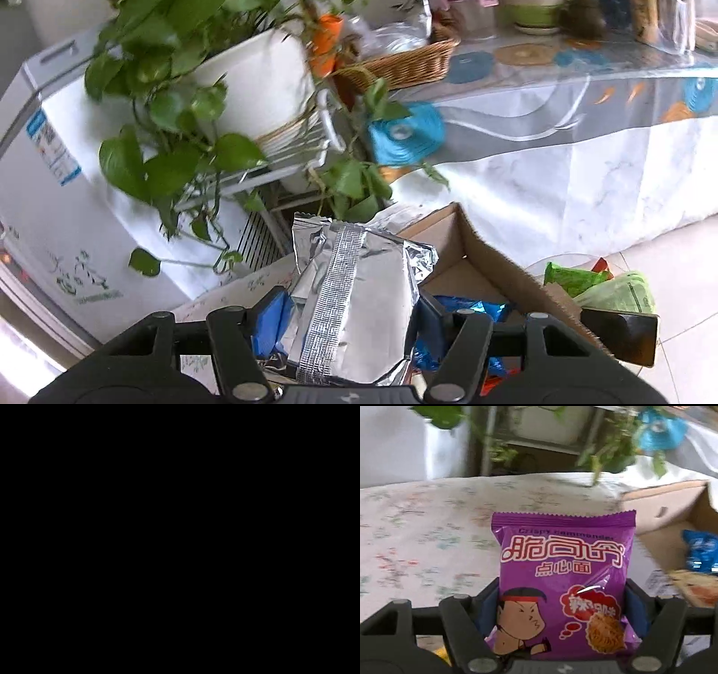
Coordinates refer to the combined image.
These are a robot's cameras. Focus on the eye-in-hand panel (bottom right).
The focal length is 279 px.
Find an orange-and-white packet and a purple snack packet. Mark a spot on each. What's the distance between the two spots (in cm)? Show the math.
Orange-and-white packet: at (710, 588), depth ~ 24.4 cm
Purple snack packet: at (564, 584), depth ~ 12.8 cm
Gap across the image ~ 15.1 cm
Depth gap = 24.4 - 12.8 = 11.6 cm
Distance = sqrt(gap across the image**2 + depth gap**2) = sqrt(15.1**2 + 11.6**2) = 19.0 cm
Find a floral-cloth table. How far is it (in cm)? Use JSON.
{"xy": [381, 536], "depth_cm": 29.1}
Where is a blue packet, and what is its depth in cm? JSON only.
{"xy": [710, 558], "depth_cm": 30.9}
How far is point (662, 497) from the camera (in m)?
0.347
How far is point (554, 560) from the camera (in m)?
0.137
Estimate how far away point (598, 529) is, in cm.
15.6
